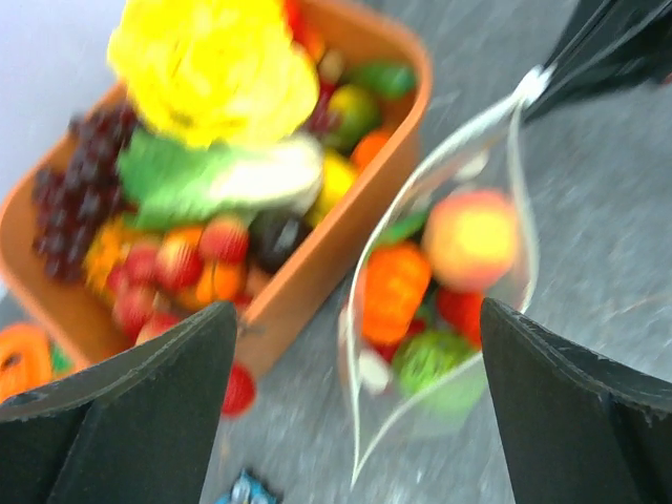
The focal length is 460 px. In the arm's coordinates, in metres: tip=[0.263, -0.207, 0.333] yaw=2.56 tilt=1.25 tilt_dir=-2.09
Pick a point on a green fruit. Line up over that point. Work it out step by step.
Green fruit: at (353, 105)
Spot straight below the gripper: (415, 374)
Offset right in the picture ≈ -0.052 m
Offset up in the picture ≈ 0.270 m
Picture right, in the arm's axes = (cos(yaw), sin(yaw)) = (cos(2.56), sin(2.56)) = (-0.836, 0.549)
Picture up, in the arm's axes = (-sin(yaw), cos(yaw)) = (-0.549, -0.836)
Move = offset right × picture right + offset up × picture up = -0.052 × (-0.836, 0.549) + 0.270 × (-0.549, -0.836) = (-0.105, -0.254) m
New position = tip + move = (0.263, -0.207) + (-0.105, -0.254) = (0.158, -0.461) m
Distance to move = √((-0.105)² + (-0.254)²) = 0.275 m
Lined up before moving (within 0.02 m)? 0.275 ≥ 0.02, so no
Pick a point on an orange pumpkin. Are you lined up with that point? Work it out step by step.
Orange pumpkin: at (399, 270)
Spot straight below the gripper: (415, 374)
Offset right in the picture ≈ -0.007 m
Offset up in the picture ≈ 0.076 m
Picture right, in the arm's axes = (cos(yaw), sin(yaw)) = (cos(2.56), sin(2.56)) = (-0.836, 0.549)
Picture up, in the arm's axes = (-sin(yaw), cos(yaw)) = (-0.549, -0.836)
Move = offset right × picture right + offset up × picture up = -0.007 × (-0.836, 0.549) + 0.076 × (-0.549, -0.836) = (-0.036, -0.067) m
New position = tip + move = (0.263, -0.207) + (-0.036, -0.067) = (0.227, -0.274) m
Distance to move = √((-0.036)² + (-0.067)²) = 0.076 m
Lined up (within 0.02 m)? 0.076 ≥ 0.02, so no
